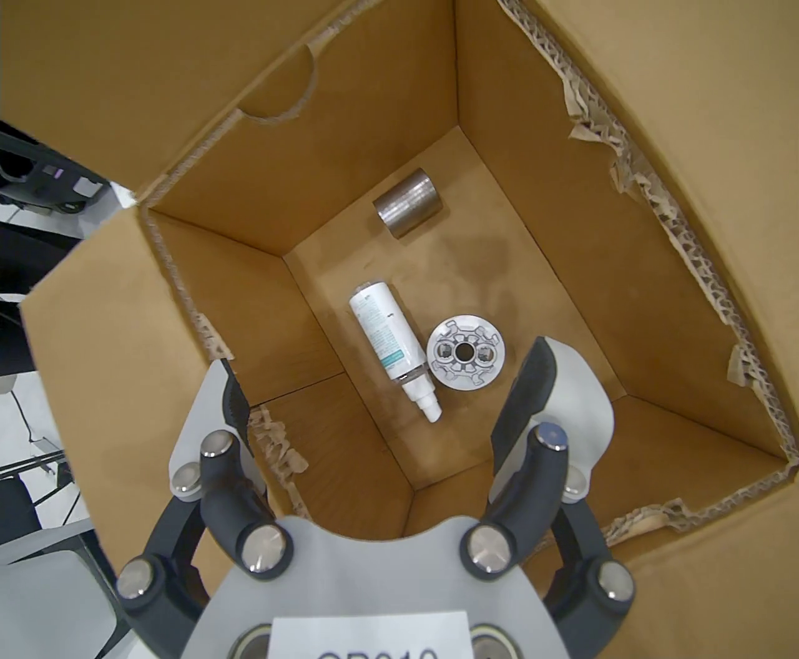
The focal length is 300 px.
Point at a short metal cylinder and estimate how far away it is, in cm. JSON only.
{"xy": [408, 203], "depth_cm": 26.1}
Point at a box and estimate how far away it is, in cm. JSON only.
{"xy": [562, 218], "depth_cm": 19.4}
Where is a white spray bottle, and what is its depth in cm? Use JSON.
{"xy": [390, 340], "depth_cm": 26.6}
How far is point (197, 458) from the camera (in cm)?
8.2
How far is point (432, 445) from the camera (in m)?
0.299
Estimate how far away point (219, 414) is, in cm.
9.1
